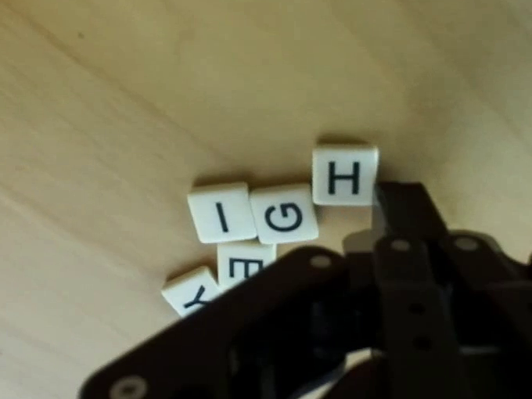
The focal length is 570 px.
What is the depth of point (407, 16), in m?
0.150
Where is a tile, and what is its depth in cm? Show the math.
Pixel: (219, 202)
Edge pixels: (192, 218), (250, 209)
Apparent size = √((250 - 192)² + (218 - 209)²) = 59 px
Real size ≈ 1.8 cm
Depth = focal length × real size / apparent size = 570 × 1.8 / 59 = 17.4 cm
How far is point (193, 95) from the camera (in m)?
0.163
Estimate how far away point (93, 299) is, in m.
0.200
